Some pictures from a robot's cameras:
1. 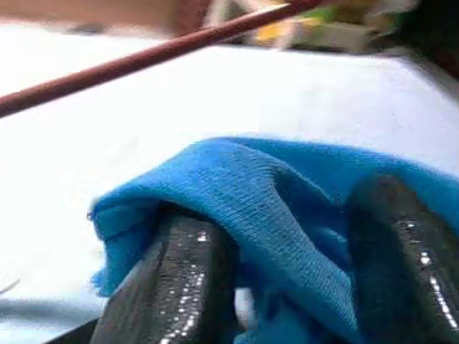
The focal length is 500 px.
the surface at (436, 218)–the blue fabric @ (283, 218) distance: 25 mm
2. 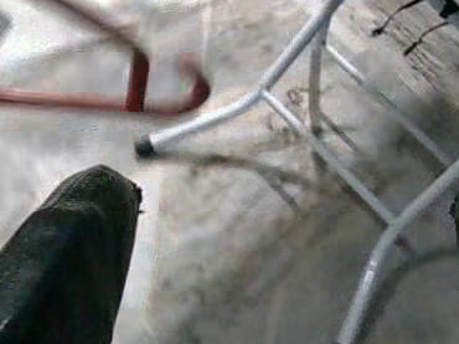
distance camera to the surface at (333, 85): 1154 mm
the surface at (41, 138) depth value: 878 mm
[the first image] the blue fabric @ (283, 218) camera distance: 87 mm
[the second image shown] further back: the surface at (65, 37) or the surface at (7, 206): the surface at (65, 37)
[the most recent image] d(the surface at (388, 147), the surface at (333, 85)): 193 mm
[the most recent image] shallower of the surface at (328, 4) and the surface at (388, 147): the surface at (328, 4)
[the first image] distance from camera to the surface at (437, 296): 62 mm
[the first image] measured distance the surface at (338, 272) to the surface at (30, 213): 205 mm
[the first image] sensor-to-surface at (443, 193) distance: 107 mm
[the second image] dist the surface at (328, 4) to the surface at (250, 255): 433 mm
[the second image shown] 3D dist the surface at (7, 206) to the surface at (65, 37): 374 mm
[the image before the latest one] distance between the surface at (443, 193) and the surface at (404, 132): 468 mm
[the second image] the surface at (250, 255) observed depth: 873 mm
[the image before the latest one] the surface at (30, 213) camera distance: 259 mm
